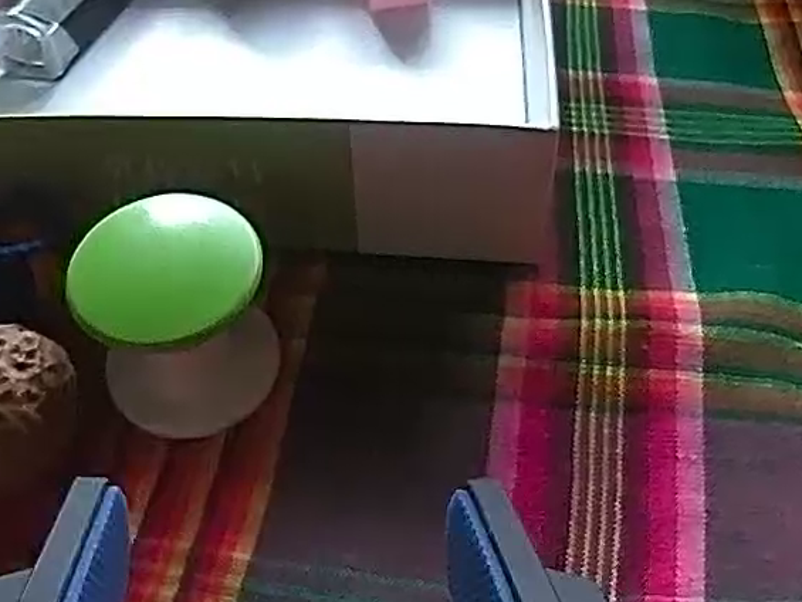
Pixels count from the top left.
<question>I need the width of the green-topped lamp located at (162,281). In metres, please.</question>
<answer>The true width of the green-topped lamp located at (162,281) is 0.027 metres.</answer>
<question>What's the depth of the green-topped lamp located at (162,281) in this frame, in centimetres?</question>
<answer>Along the camera's viewing axis, the green-topped lamp located at (162,281) is 14.2 centimetres out.</answer>
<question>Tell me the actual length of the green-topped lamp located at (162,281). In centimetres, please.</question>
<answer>Measured along its longest side, the green-topped lamp located at (162,281) is about 4.4 centimetres.</answer>
